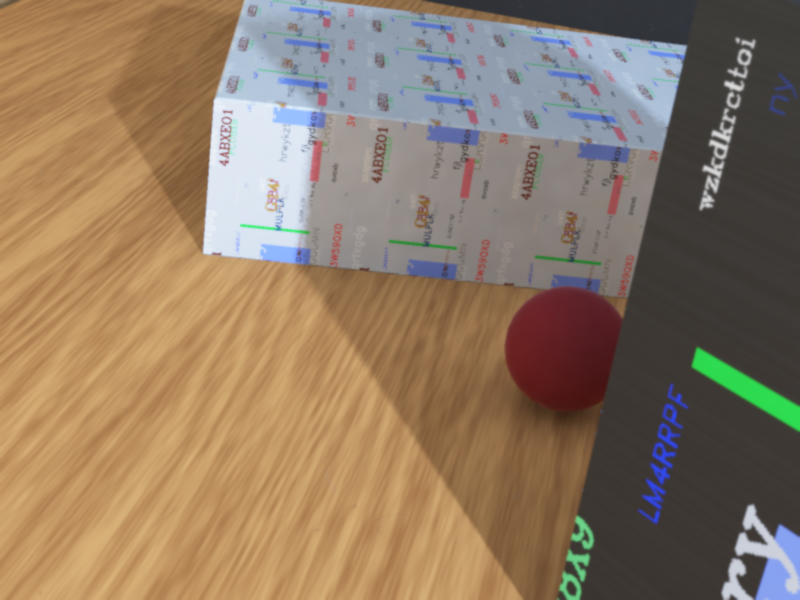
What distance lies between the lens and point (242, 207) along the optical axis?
47.6 centimetres

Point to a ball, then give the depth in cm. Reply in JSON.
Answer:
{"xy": [563, 347], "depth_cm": 39.1}

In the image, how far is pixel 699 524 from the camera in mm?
270

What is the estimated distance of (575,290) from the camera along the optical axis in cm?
40.3

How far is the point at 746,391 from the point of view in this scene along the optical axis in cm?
25.4

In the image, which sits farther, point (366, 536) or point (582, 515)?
point (366, 536)

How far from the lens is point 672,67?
1.910 ft

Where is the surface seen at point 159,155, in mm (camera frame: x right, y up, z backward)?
(-106, 64, -571)

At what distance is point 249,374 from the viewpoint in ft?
1.343

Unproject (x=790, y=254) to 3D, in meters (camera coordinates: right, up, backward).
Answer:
(0.073, 0.008, -0.240)

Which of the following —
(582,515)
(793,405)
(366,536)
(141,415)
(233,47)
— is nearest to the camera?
(793,405)

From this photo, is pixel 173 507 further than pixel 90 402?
No

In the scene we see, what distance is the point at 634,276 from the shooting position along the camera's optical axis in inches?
10.70

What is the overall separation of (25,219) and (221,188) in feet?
0.263

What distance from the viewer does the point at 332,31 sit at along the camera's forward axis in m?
0.560

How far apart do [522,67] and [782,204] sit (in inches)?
12.58

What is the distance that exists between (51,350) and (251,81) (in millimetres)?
134

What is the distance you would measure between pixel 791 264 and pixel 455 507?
147 mm
